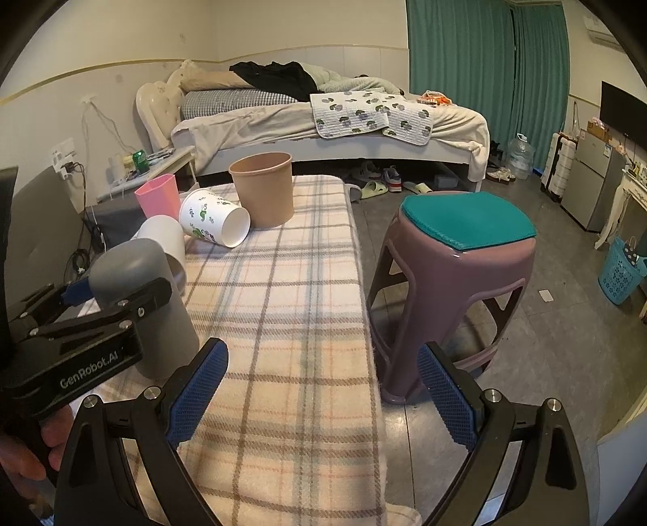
Which one is deeper in the image, the point at x=260, y=84 or the point at x=286, y=376? Answer in JSON. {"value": "point at x=260, y=84"}
How distant is the point at x=528, y=223 from the point at x=446, y=221? Use metres. Answer in JSON. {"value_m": 0.22}
Work out which of the point at x=145, y=166 and the point at x=187, y=375 is closer to the camera. Answer in JSON. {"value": "point at x=187, y=375"}
